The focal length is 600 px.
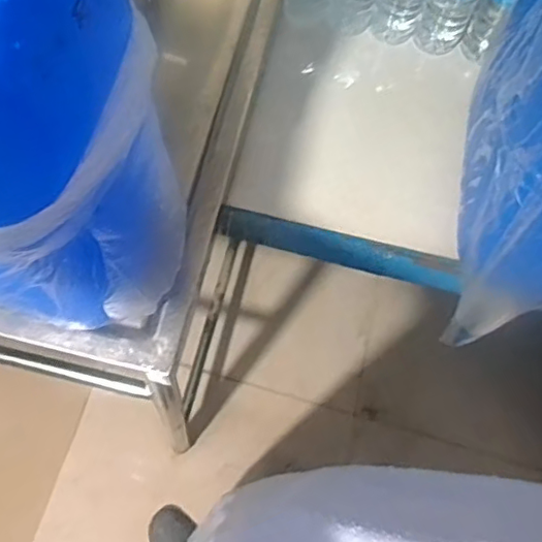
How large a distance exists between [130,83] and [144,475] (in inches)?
46.62

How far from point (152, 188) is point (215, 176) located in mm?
204

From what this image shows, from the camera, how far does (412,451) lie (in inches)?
59.38

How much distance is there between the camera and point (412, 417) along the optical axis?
1.515m

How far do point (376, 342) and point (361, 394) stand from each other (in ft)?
0.421

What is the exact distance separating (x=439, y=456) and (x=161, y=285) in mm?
1157

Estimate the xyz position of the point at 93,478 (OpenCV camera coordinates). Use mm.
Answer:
(-401, 456, 1416)

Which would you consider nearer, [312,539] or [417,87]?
[312,539]

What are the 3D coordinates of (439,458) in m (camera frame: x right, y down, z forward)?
(0.397, 0.433, 1.514)

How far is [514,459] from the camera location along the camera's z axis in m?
1.518

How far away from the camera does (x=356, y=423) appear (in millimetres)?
1485

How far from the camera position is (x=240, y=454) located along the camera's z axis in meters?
1.393

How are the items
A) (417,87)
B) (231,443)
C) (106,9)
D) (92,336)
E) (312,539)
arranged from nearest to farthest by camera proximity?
(312,539)
(106,9)
(92,336)
(417,87)
(231,443)

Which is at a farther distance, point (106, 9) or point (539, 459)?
point (539, 459)

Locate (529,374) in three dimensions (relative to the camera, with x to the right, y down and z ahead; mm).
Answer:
(612, 234, 1497)

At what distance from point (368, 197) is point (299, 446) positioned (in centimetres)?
85.8

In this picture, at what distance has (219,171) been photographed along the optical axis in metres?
0.657

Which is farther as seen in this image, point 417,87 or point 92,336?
point 417,87

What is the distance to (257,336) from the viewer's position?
4.871 feet

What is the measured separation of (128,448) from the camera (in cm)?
144.2

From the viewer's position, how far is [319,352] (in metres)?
1.494

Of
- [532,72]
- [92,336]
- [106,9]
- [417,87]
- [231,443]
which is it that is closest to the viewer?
[106,9]

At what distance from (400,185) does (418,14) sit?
9.32 inches
